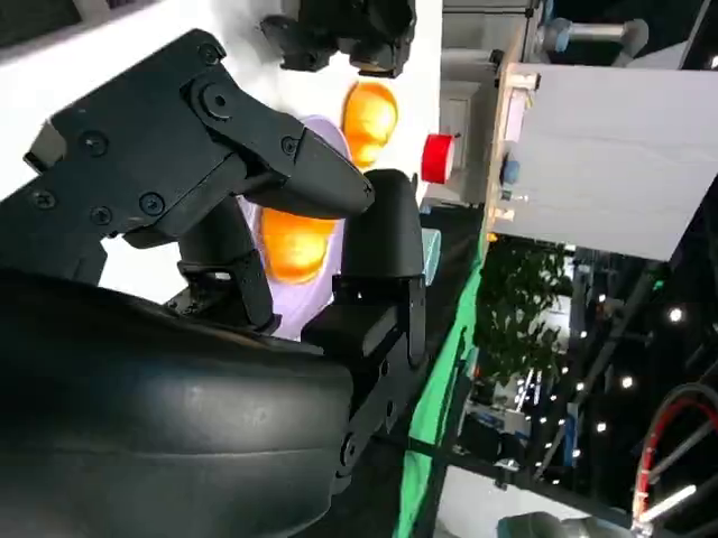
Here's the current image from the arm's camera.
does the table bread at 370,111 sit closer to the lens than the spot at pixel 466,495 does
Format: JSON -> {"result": true}
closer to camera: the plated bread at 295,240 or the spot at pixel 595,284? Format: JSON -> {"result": "plated bread at 295,240"}
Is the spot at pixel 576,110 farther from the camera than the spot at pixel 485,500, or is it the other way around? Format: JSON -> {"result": "spot at pixel 576,110"}
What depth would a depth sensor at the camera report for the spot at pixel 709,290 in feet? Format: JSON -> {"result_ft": 12.5}
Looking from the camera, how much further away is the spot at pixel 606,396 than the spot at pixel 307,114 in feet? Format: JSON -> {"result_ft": 14.7}
